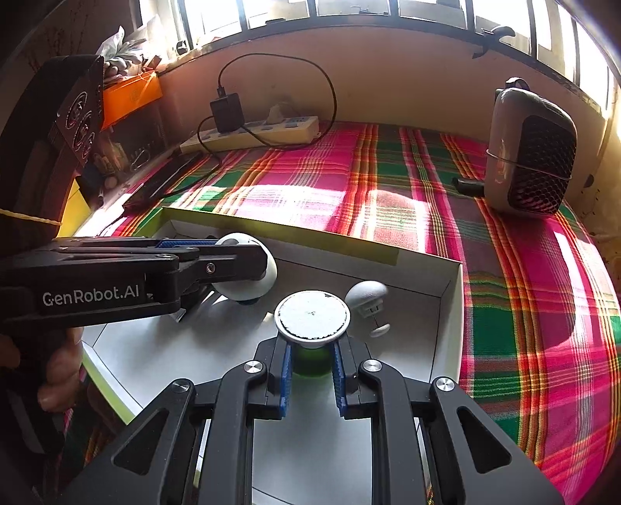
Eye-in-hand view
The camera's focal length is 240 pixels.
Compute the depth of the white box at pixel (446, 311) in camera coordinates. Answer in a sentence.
Seen from the camera, the white box at pixel (446, 311) lies at a depth of 0.117 m.
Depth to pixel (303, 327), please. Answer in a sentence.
By my estimate, pixel (303, 327) is 0.098 m from the camera.
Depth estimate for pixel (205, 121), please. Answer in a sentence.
The distance from the camera to pixel (205, 121) comes out to 0.450 m.
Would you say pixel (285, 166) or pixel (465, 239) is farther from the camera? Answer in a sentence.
Measured from the camera, the farther of pixel (285, 166) and pixel (465, 239) is pixel (285, 166).
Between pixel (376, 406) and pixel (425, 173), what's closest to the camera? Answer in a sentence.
Measured from the camera, the closer of pixel (376, 406) and pixel (425, 173) is pixel (376, 406).
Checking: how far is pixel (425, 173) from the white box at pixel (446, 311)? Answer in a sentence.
Pixel (425, 173) and the white box at pixel (446, 311) are 0.193 m apart.
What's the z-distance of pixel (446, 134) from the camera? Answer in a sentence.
In camera coordinates, pixel (446, 134) has a depth of 0.336 m.
